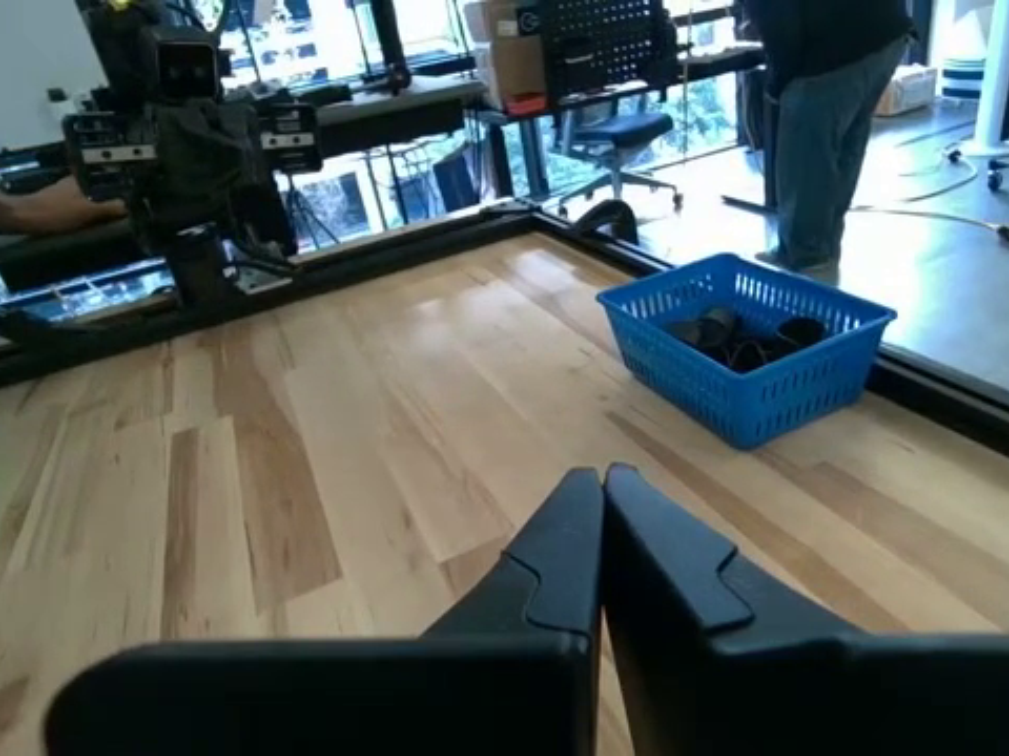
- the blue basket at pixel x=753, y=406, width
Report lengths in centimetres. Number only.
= 17
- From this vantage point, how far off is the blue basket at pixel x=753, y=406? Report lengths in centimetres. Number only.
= 35
